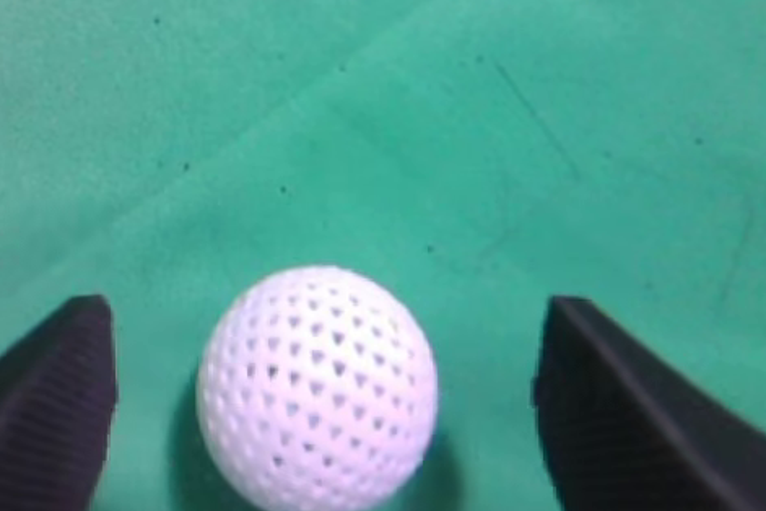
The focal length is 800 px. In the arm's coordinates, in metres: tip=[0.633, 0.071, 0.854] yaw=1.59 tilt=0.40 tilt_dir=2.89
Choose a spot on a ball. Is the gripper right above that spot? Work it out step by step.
Ball: at (316, 394)
Where the gripper would land: (334, 358)
Error right in the image ≈ -0.003 m
Error up in the image ≈ -0.005 m
Image right, in the arm's axes = (cos(yaw), sin(yaw)) = (cos(1.59), sin(1.59)) = (-0.019, 1.000)
Image up, in the arm's axes = (-sin(yaw), cos(yaw)) = (-1.000, -0.019)
Move = error right · image right + error up · image up = -0.003 · (-0.019, 1.000) + (-0.005) · (-1.000, -0.019) = (0.005, -0.003) m
Target = tip + move = (0.633, 0.071) + (0.005, -0.003) = (0.638, 0.068) m
Distance to move = √(0.005² + (-0.003)²) = 0.006 m
Lined up (within 0.02 m)? 0.006 < 0.02, so yes
